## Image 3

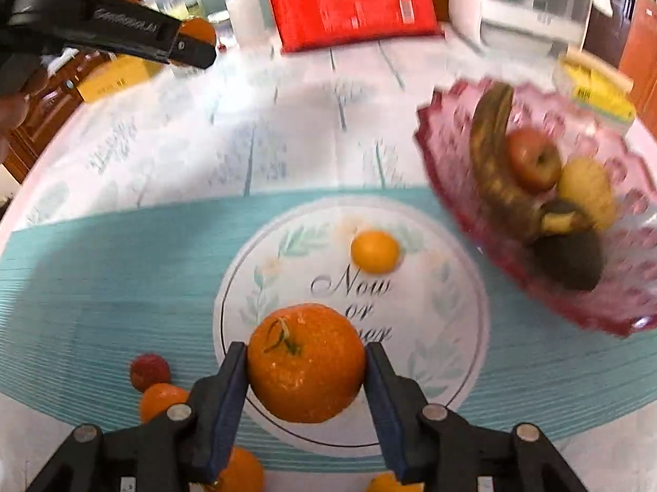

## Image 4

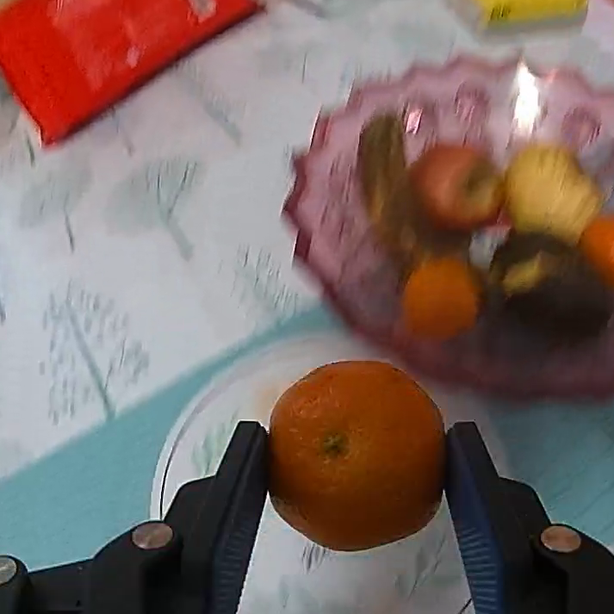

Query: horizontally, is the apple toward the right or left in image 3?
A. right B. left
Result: A
